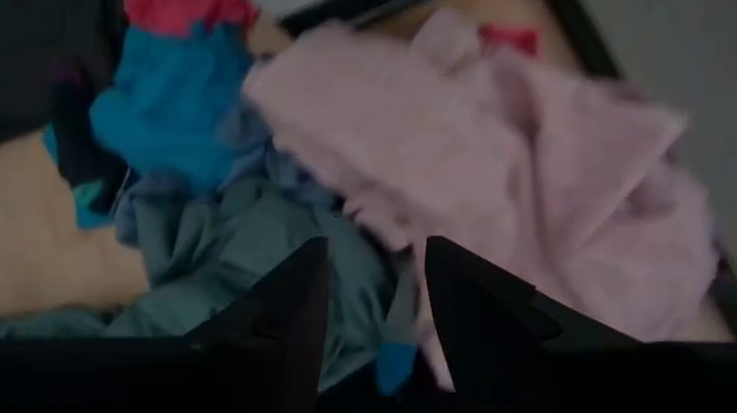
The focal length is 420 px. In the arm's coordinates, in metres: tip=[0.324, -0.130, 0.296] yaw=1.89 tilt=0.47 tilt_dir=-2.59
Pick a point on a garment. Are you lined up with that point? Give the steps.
Garment: at (495, 153)
Going straight down, the gripper lands at: (384, 231)
Error right in the picture ~ 0.085 m
Error up in the picture ~ 0.059 m
Picture right, in the arm's axes = (cos(yaw), sin(yaw)) = (cos(1.89), sin(1.89)) = (-0.314, 0.949)
Picture up, in the arm's axes = (-sin(yaw), cos(yaw)) = (-0.949, -0.314)
Move = error right * picture right + error up * picture up = 0.085 * (-0.314, 0.949) + 0.059 * (-0.949, -0.314) = (-0.083, 0.062) m
Target = tip + move = (0.324, -0.130) + (-0.083, 0.062) = (0.241, -0.068) m
Length of the move = sqrt((-0.083)**2 + 0.062**2) = 0.104 m
Lined up (within 0.02 m)? 0.104 >= 0.02, so no
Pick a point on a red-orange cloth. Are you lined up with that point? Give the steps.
Red-orange cloth: at (166, 5)
Going straight down, the gripper lands at: (384, 231)
Error right in the picture ~ -0.217 m
Error up in the picture ~ 0.226 m
Picture right, in the arm's axes = (cos(yaw), sin(yaw)) = (cos(1.89), sin(1.89)) = (-0.314, 0.949)
Picture up, in the arm's axes = (-sin(yaw), cos(yaw)) = (-0.949, -0.314)
Move = error right * picture right + error up * picture up = -0.217 * (-0.314, 0.949) + 0.226 * (-0.949, -0.314) = (-0.146, -0.277) m
Target = tip + move = (0.324, -0.130) + (-0.146, -0.277) = (0.178, -0.407) m
Length of the move = sqrt((-0.146)**2 + (-0.277)**2) = 0.313 m
Lined up (within 0.02 m)? 0.313 >= 0.02, so no
